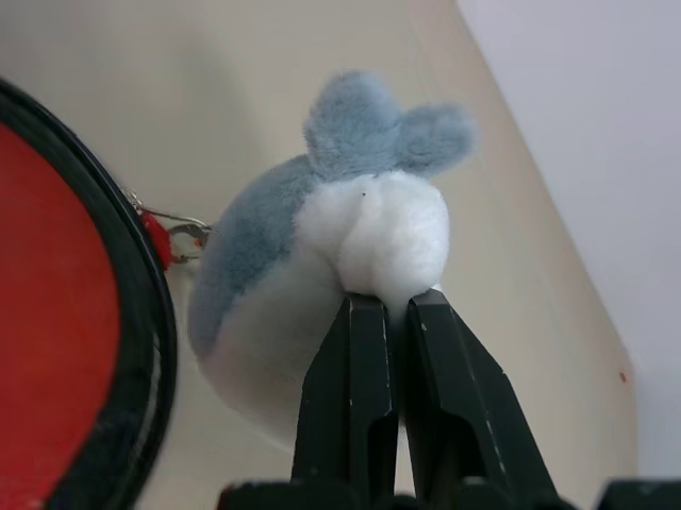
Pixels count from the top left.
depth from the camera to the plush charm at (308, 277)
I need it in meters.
0.095 meters
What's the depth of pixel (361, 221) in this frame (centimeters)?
8.6 centimeters
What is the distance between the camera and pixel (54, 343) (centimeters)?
13.2 centimeters
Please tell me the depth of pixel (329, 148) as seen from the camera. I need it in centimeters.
9.2 centimeters
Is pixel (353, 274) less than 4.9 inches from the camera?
yes
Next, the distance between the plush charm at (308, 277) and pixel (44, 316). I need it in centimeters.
9.5 centimeters
